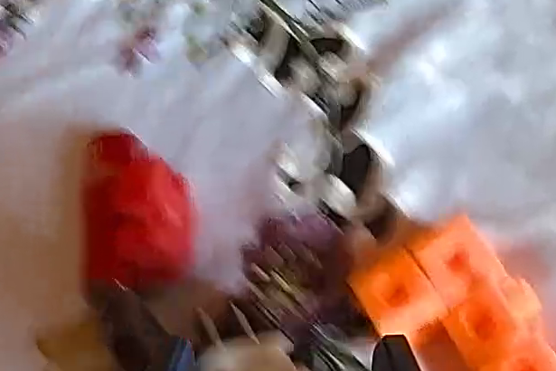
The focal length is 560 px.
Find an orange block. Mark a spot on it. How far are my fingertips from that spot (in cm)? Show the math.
Where the fingertips would meet: at (286, 354), depth ≈ 12.9 cm
Orange block: at (396, 294), depth ≈ 15.3 cm
Forward = object depth − fingertip depth = 15.3 − 12.9 = 2.4 cm
Right of the fingertips ≈ 3.1 cm
Down from the fingertips ≈ -1.0 cm
Total distance = √(forward² + right² + down²) = √(2.4² + 3.1² + (-1.0)²) = 4.0 cm
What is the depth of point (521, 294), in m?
0.141
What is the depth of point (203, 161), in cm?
22.2
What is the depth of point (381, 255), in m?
0.179
